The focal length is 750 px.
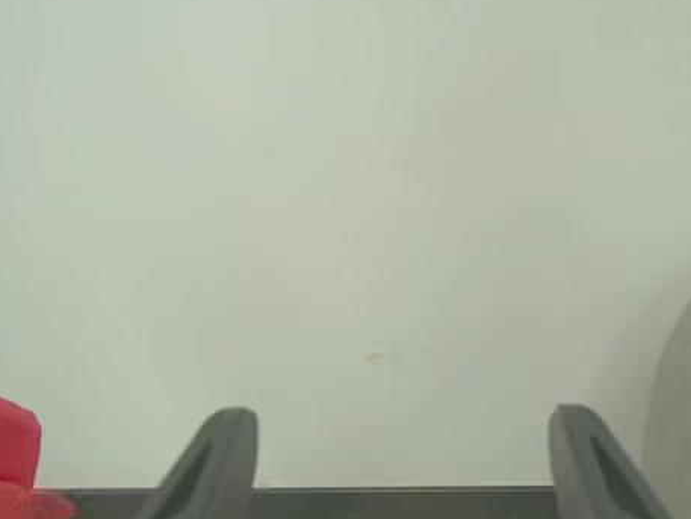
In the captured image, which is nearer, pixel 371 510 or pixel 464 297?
pixel 464 297

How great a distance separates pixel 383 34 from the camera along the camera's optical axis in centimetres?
57.0

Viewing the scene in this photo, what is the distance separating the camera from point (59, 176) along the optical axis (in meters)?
0.686

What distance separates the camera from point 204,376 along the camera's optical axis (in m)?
0.743

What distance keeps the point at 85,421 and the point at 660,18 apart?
0.660 m

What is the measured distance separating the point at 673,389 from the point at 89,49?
1.663ft

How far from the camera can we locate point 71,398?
79.4cm

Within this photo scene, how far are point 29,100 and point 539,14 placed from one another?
41.0cm

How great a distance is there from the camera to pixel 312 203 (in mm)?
639

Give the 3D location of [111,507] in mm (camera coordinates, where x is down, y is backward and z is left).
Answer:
(284, -847, 271)

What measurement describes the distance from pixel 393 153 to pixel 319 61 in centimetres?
8.5

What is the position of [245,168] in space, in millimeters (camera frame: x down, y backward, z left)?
(-71, -641, 79)

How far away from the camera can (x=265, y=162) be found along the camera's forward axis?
0.634 metres

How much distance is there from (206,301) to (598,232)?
1.163 feet

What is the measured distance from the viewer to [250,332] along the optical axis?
2.324 ft

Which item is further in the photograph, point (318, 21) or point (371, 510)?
point (371, 510)

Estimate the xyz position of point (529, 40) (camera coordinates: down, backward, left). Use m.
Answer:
(-0.153, -0.545, -0.131)

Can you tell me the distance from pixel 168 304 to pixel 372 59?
29.6 centimetres

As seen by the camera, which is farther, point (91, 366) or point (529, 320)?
point (91, 366)

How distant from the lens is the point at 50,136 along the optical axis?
2.202 feet

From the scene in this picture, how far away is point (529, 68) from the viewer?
554 millimetres
